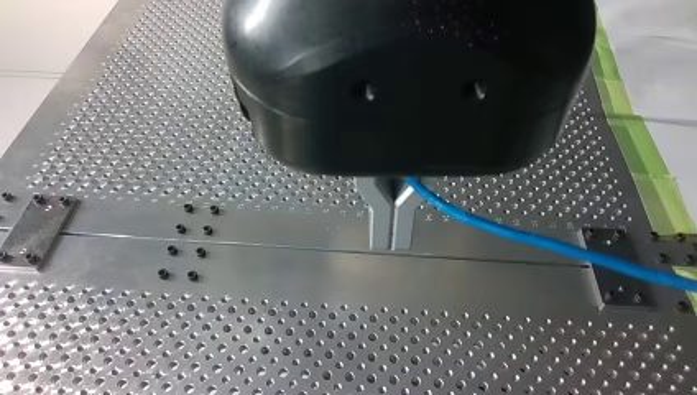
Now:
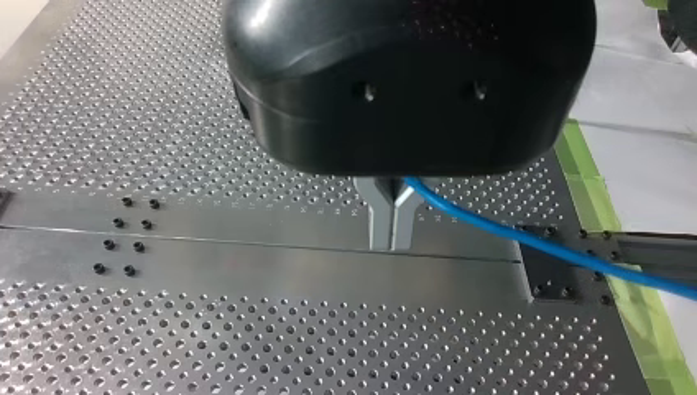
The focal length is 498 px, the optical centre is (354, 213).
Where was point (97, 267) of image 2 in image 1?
[162, 272]
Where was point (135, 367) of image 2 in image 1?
[201, 372]
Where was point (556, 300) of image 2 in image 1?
[629, 306]
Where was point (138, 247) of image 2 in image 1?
[201, 253]
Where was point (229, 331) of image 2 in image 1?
[290, 336]
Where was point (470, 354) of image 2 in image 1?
[539, 363]
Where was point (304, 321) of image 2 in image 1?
[365, 328]
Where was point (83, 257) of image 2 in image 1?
[147, 263]
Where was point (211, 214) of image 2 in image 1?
[269, 220]
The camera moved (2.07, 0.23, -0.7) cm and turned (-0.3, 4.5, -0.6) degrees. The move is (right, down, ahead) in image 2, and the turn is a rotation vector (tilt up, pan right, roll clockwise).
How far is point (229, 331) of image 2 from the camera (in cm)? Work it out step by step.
In image 1: (290, 336)
Lens distortion: small
With the camera's turn undone = (290, 336) rotated by (0.3, -4.5, 0.6) degrees = (249, 334)
Shift in x = 249 - 229 = 20 px
Pixels from centre = 249 - 354 = -105 px
Depth = (focal length · move right - pixels from centre · move ahead) / shift = (498 · 2.07 - (-105) · (-0.7)) / 20 = (1030.86 - 73.5) / 20 = 957.36 / 20 = 47.9 cm
